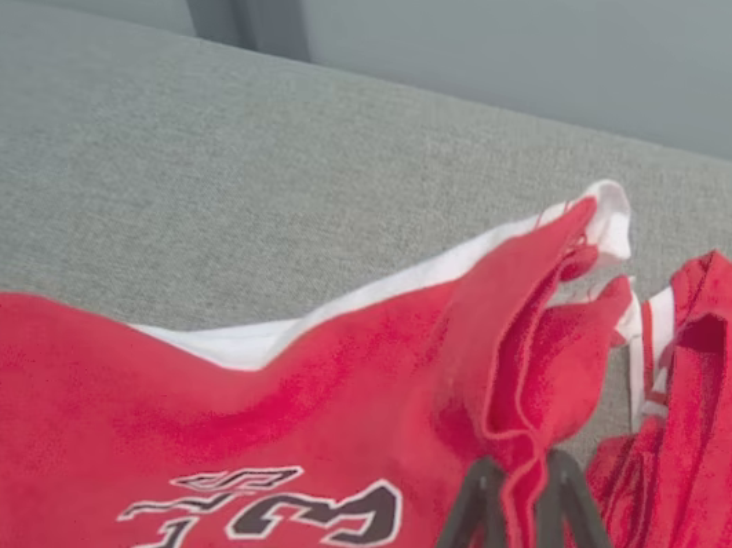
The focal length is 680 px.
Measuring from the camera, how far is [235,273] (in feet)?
0.749

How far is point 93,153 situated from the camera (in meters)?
0.262

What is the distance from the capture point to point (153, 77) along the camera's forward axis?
293mm

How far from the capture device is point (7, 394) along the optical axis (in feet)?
0.528

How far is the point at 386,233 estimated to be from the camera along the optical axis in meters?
0.240

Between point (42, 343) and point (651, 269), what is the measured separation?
7.10 inches

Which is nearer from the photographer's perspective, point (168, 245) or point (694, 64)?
point (168, 245)

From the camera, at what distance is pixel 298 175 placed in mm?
257

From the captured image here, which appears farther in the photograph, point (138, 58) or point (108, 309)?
point (138, 58)

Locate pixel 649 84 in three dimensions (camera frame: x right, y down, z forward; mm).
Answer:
(222, -151, 543)

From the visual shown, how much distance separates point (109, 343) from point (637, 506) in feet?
0.422

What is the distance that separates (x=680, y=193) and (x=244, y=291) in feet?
0.549

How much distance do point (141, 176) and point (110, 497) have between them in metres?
0.141

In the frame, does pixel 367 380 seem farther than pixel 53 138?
No

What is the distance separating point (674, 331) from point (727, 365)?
4.3 centimetres

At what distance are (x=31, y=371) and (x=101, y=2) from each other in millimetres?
617

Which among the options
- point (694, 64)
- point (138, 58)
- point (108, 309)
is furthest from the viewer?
point (694, 64)

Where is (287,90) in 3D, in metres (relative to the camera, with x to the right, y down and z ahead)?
(-0.029, -0.069, 0.293)

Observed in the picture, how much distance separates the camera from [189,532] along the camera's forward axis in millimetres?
117

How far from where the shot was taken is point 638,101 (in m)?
0.559

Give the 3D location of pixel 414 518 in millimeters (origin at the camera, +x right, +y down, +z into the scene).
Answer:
(7, 41, 110)

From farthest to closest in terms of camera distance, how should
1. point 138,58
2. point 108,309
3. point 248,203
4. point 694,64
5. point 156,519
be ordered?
point 694,64, point 138,58, point 248,203, point 108,309, point 156,519

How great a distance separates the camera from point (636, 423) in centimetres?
18.8
